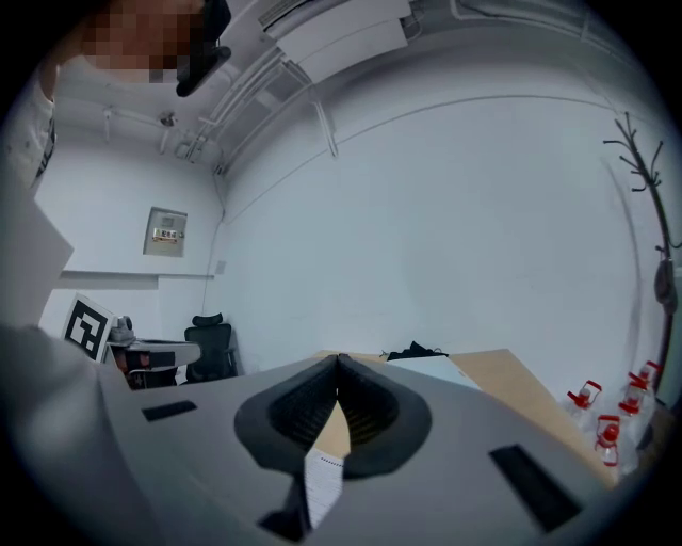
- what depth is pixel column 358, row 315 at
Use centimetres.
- 84.8cm
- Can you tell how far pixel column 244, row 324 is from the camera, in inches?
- 56.4in
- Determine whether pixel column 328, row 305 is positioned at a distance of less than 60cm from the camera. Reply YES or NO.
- NO
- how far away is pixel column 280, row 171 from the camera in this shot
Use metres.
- 1.236m
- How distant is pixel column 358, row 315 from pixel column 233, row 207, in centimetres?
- 189.5cm
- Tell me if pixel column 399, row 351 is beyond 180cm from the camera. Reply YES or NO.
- NO
